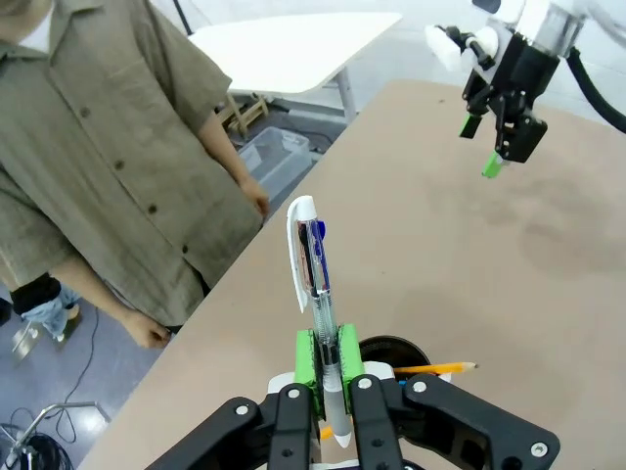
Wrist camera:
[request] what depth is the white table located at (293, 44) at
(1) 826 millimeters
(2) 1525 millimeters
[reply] 1
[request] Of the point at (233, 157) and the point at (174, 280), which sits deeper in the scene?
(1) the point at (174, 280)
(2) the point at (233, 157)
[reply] 2
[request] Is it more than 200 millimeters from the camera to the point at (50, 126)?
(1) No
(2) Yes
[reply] 2
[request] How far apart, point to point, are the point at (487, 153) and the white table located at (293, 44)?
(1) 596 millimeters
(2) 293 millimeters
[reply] 1
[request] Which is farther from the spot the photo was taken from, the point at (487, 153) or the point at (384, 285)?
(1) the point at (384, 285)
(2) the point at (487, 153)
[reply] 2
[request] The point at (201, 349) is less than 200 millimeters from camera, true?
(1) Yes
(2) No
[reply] 2
